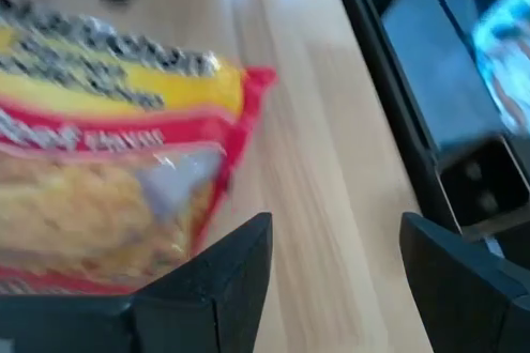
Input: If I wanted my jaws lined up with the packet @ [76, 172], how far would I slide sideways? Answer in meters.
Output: Just about 0.081 m left.
